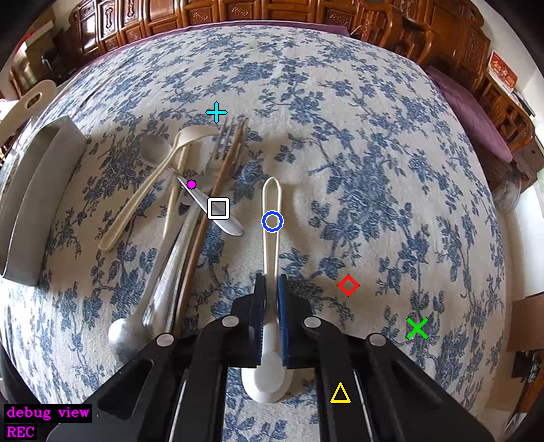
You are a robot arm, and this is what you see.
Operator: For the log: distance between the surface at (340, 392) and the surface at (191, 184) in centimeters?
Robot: Around 14.8 cm
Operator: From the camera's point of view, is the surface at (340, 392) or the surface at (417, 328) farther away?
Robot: The surface at (417, 328)
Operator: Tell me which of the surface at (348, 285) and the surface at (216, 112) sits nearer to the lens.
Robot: The surface at (348, 285)
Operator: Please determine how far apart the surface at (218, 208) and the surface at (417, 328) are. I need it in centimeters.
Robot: Around 17.0 cm
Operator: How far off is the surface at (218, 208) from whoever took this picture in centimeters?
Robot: Around 13.0 cm
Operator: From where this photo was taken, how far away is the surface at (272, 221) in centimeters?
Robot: Around 13.9 cm
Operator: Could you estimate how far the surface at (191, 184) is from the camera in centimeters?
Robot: Around 14.3 cm
